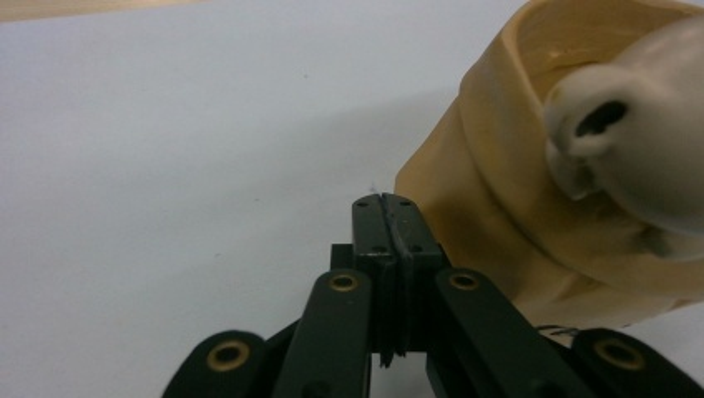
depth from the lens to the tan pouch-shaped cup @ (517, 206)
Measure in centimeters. 6.6 cm
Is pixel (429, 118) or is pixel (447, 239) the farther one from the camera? pixel (429, 118)
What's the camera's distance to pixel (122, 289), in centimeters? 11.4 cm
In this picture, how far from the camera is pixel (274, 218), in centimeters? 13.4 cm
